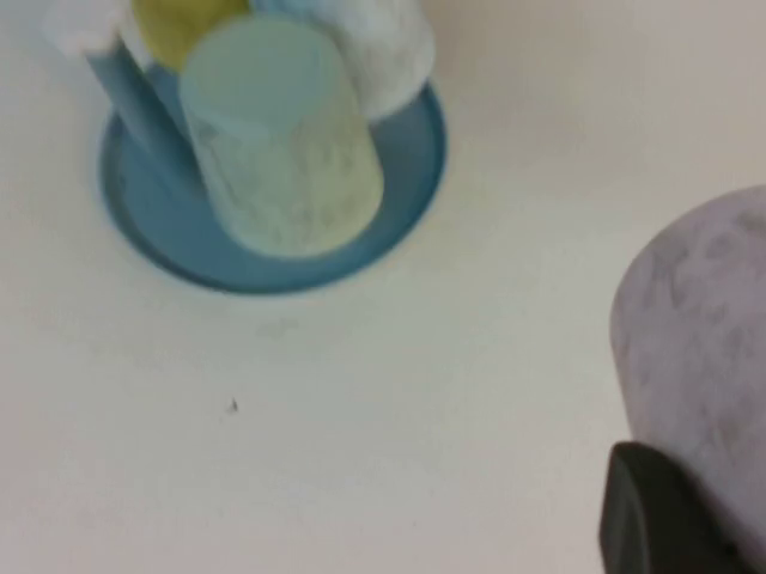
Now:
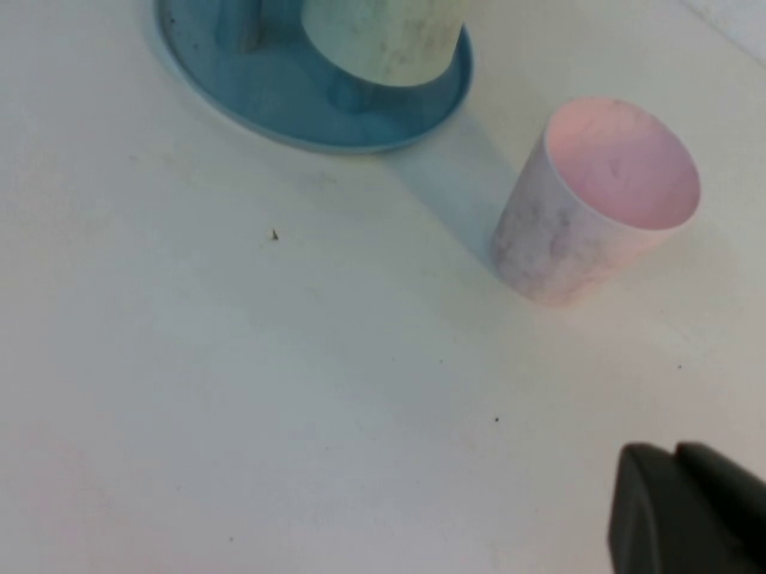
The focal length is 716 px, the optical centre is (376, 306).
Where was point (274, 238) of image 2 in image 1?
[233, 408]
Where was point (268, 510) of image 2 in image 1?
out of view
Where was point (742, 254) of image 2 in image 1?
out of view
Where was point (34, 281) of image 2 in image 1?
[18, 509]
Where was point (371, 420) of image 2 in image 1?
out of view
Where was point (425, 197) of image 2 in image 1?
[399, 323]
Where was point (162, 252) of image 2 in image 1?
[127, 454]
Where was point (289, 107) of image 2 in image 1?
[245, 248]
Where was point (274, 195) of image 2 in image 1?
[235, 359]
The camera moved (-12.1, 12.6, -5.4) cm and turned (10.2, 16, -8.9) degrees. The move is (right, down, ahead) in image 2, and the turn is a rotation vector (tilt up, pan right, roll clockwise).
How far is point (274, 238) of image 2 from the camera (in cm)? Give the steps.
Same point in image 1: (233, 408)
Lens distortion: small
Without the rotation = (233, 408) rotated by (-10.2, -16, 8.9) degrees = (-33, 518)
Disparity in x = -33 - 274 = -307 px
Pixels from centre = -33 - 376 = -409 px
Depth = (focal length × move right - pixels from centre × move ahead) / disparity = (716 × (-12.1) - (-409) × (-5.4)) / (-307) = (-8663.6 - 2208.6) / (-307) = -10872.2 / (-307) = 35.4 cm
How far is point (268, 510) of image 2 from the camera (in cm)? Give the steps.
Same point in image 1: out of view, so can't triangulate
Depth ≈ 29.1 cm
